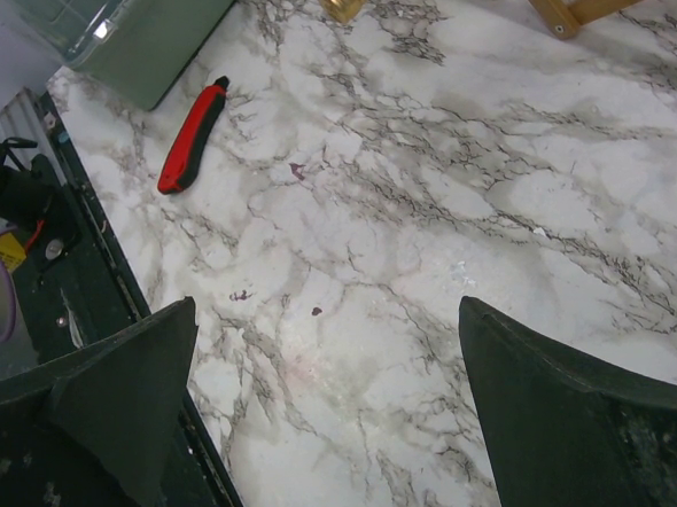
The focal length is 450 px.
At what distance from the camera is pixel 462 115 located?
39.2cm

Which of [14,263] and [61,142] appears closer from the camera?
[14,263]

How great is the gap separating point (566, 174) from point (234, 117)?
35.3 centimetres

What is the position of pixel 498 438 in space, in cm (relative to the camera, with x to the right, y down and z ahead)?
(4.0, 4.6, 11.1)

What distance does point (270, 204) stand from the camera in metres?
0.446

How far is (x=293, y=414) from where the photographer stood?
0.361 m

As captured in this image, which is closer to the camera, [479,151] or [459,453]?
[459,453]

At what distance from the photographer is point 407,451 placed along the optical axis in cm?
31.6

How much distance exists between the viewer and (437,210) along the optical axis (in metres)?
0.371

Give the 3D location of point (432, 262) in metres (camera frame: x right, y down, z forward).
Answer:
(0.074, 0.007, 0.357)

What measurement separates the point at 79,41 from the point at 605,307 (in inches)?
21.72

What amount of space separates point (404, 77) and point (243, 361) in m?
0.306

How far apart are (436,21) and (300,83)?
154 mm

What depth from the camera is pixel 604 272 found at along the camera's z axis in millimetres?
304

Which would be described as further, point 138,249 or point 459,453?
point 138,249

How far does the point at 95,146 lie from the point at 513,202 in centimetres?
54.5

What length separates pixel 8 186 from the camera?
53.6cm

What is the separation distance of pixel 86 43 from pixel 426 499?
53.7cm

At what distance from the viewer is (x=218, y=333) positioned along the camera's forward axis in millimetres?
419

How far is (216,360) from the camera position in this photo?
0.409 m

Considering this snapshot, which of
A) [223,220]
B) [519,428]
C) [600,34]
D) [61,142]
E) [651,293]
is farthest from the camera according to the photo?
[61,142]

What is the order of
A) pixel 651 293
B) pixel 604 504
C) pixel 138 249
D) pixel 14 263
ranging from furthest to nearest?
pixel 14 263 → pixel 138 249 → pixel 651 293 → pixel 604 504

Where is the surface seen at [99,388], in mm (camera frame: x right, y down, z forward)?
(-49, 28, 92)
